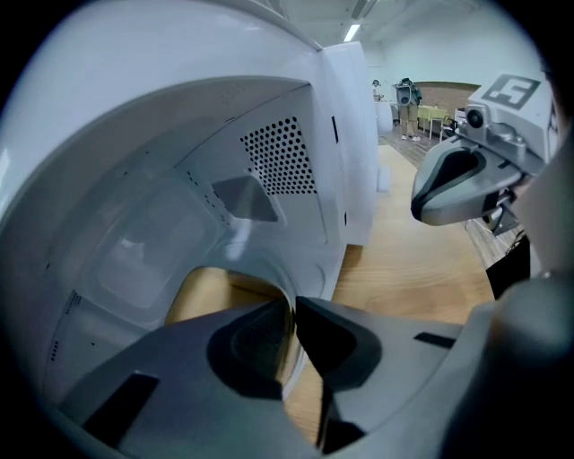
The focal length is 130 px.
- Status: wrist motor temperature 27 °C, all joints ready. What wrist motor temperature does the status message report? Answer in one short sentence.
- The wrist motor temperature is 27 °C.
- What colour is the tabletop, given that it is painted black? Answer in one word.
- Tan
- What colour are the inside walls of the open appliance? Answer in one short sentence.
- The inside walls are white.
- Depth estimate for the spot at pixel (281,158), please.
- 4.0 inches
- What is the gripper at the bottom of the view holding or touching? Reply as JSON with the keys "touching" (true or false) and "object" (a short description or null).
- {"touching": true, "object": "tan or light brown object with a rounded edge"}
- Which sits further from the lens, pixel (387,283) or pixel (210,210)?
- Pixel (210,210)
